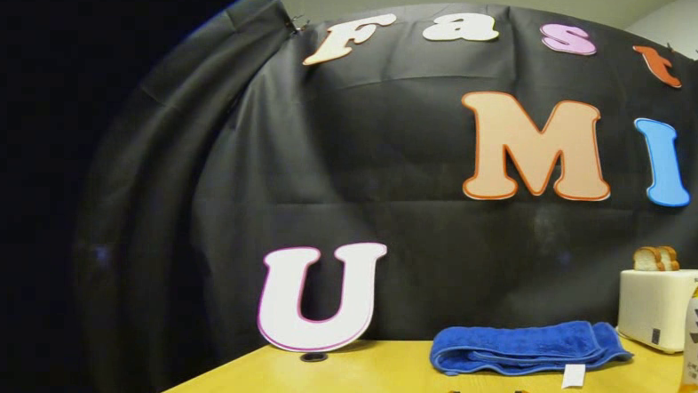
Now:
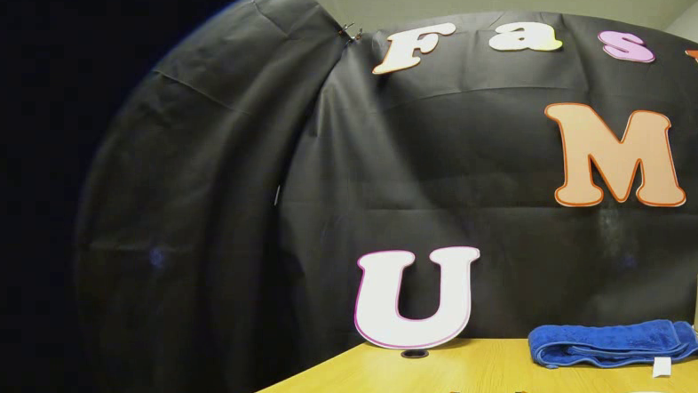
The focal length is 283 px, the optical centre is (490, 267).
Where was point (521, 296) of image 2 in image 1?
[427, 295]
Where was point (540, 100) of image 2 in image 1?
[460, 89]
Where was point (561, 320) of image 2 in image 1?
[470, 321]
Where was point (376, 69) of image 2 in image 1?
[307, 60]
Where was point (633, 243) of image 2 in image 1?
[550, 239]
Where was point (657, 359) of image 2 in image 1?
[568, 367]
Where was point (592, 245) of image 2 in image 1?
[504, 241]
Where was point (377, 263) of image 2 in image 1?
[283, 261]
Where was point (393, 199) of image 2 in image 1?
[303, 193]
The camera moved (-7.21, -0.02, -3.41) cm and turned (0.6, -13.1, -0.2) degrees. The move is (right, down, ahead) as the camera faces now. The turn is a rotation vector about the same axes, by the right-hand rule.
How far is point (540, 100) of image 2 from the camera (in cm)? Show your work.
Match in image 1: (460, 89)
Lens distortion: too large to triangulate
Depth by eye ≈ 66.2 cm
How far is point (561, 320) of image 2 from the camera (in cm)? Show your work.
Match in image 1: (470, 321)
Lens distortion: too large to triangulate
Depth by eye ≈ 68.2 cm
